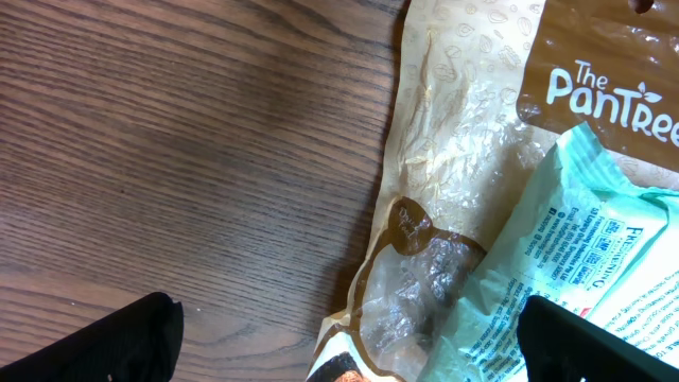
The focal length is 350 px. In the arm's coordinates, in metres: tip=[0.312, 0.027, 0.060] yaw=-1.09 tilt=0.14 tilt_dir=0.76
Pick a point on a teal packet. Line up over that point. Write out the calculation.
Teal packet: at (588, 226)
Going straight down, the gripper lands at: (344, 216)
Error right in the picture ≈ 0.067 m
Error up in the picture ≈ 0.025 m, after correcting for the viewing angle (in raw pixels, the point is below the landing spot)
Picture right, in the arm's axes = (cos(yaw), sin(yaw)) = (cos(-1.09), sin(-1.09)) = (0.462, -0.887)
Picture up, in the arm's axes = (-sin(yaw), cos(yaw)) = (0.887, 0.462)
Move = error right · picture right + error up · picture up = 0.067 · (0.462, -0.887) + 0.025 · (0.887, 0.462) = (0.053, -0.048) m
Goal = tip + move = (0.312, 0.027) + (0.053, -0.048) = (0.365, -0.021) m
Distance to move = √(0.053² + (-0.048)²) = 0.072 m
Lined up already (within 0.02 m)? 0.072 ≥ 0.02, so no
